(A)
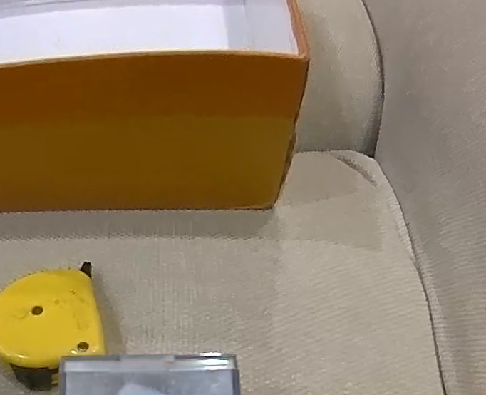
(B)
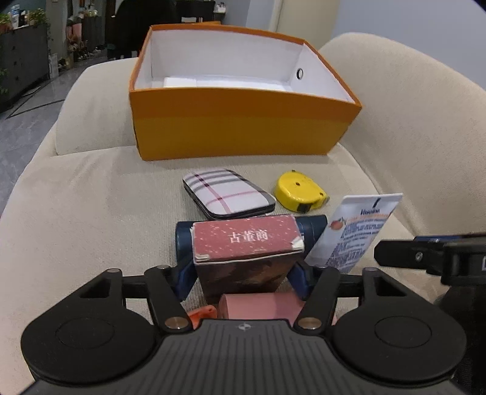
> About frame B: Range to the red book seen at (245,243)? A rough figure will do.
Looking through the camera, the red book seen at (245,243) is about 106 mm away.
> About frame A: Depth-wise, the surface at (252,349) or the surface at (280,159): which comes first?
From the camera's viewpoint, the closer of the surface at (252,349) and the surface at (280,159) is the surface at (252,349).
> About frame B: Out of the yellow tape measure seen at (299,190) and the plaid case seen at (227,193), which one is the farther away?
Checking the yellow tape measure seen at (299,190) against the plaid case seen at (227,193), the farther from the camera turns out to be the yellow tape measure.
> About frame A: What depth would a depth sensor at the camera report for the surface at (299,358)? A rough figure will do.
Along the camera's viewing axis, the surface at (299,358) is 247 mm out.
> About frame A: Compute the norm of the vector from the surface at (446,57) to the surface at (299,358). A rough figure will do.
The Euclidean distance from the surface at (446,57) to the surface at (299,358) measures 208 mm.
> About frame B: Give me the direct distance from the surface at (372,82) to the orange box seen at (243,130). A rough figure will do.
The distance of the surface at (372,82) from the orange box seen at (243,130) is about 322 mm.
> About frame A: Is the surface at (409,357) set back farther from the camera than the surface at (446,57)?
No.
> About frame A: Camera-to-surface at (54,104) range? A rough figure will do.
The surface at (54,104) appears at a camera distance of 232 mm.
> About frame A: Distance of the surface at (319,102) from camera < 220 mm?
No.
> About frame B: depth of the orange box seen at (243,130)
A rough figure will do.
The orange box seen at (243,130) lies at roughly 265 mm from the camera.
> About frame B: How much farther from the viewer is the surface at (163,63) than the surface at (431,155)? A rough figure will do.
From the viewpoint, the surface at (163,63) is farther than the surface at (431,155) by approximately 70 mm.
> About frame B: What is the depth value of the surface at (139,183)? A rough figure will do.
The estimated depth of the surface at (139,183) from the camera is 247 mm.
